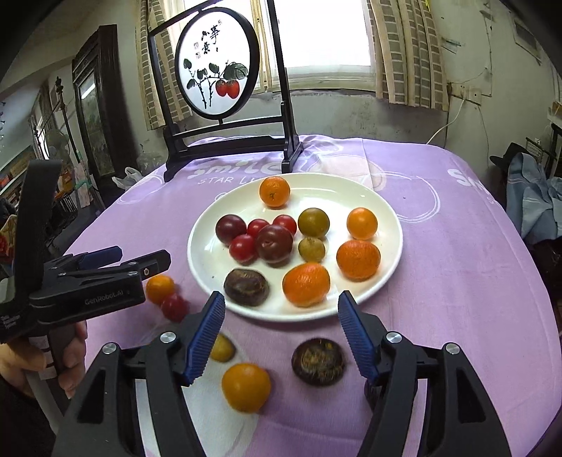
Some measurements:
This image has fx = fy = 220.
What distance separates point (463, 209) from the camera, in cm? Point (463, 209) sits about 25.7 cm away.
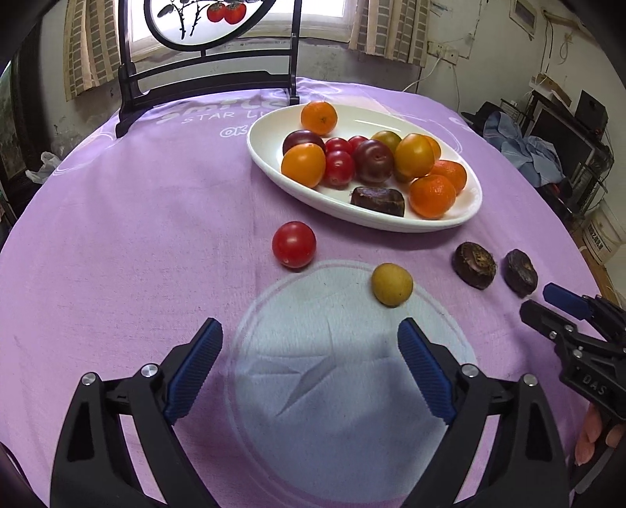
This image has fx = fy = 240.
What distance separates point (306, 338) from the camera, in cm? Point (306, 338) sits about 13.2 cm away.
